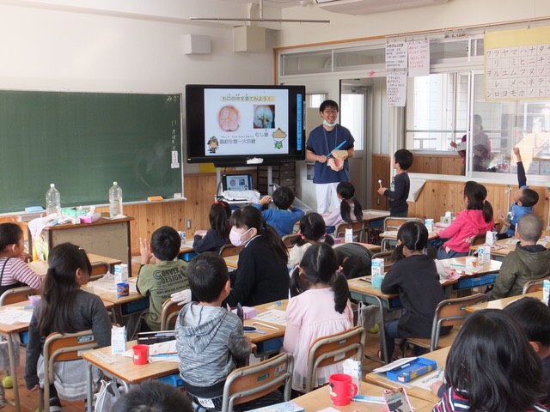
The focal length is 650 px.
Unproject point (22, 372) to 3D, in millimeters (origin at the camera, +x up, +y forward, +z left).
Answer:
(-1302, 5090, 1965)

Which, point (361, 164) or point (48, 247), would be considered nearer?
point (48, 247)

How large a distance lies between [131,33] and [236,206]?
109 inches

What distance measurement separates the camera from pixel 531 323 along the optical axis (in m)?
2.41

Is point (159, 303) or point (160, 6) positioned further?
point (160, 6)

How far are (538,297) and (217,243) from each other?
9.24 feet

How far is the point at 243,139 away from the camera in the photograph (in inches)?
369

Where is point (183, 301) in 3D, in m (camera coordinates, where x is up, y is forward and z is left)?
(-0.60, 4.10, 0.57)

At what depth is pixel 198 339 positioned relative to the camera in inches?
119

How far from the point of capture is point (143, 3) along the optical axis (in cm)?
869

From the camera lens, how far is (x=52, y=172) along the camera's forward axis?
26.2 feet

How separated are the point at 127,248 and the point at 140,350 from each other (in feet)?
13.9

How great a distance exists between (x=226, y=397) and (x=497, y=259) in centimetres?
384

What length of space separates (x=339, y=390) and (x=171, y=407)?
1.37m

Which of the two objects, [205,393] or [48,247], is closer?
[205,393]

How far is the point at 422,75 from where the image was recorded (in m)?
8.69

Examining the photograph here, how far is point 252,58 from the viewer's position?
1045cm

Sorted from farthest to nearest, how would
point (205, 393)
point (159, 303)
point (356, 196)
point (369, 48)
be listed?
point (356, 196) → point (369, 48) → point (159, 303) → point (205, 393)

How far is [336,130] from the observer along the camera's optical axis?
9047mm

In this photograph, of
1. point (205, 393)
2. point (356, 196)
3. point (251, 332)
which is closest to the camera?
point (205, 393)

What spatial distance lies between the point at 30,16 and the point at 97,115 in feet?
4.58

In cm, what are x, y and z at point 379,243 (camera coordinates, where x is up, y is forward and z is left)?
(-49, 865, -138)

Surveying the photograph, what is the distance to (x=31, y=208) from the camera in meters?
7.73
